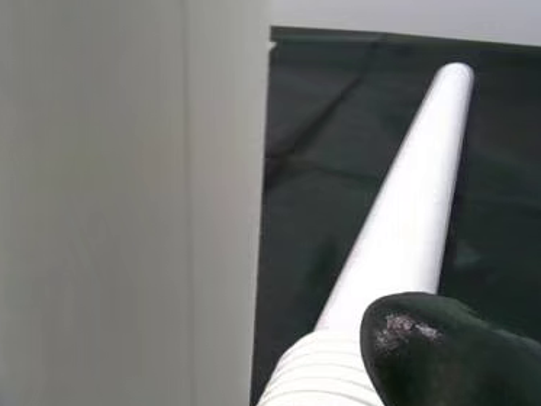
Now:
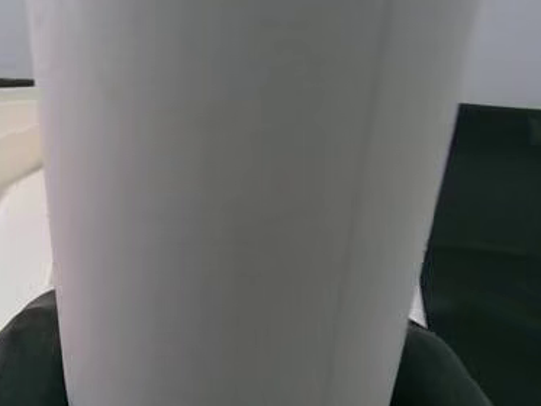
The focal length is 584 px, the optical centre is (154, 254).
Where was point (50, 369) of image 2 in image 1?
on the gripper
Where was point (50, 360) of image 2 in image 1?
on the gripper
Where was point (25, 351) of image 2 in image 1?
on the gripper
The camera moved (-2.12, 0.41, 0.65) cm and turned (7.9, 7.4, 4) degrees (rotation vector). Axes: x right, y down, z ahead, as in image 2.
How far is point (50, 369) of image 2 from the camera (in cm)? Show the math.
In image 1: it moves with the camera, so can't triangulate
Depth by eye ≈ 6.6 cm
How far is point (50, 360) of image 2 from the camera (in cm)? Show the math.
In image 1: it moves with the camera, so can't triangulate
Depth by eye ≈ 6.7 cm
